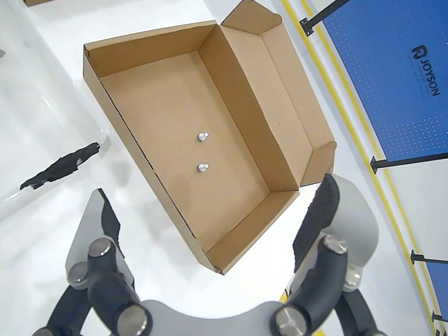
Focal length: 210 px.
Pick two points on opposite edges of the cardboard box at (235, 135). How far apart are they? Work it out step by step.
Real span ≈ 33.2 cm
Opposite edges: (169, 27), (282, 212)
Apparent span = √((282 - 169)² + (212 - 27)²) = 217 px
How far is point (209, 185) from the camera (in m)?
0.367
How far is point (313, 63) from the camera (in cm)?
176.6
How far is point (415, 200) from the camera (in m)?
2.055
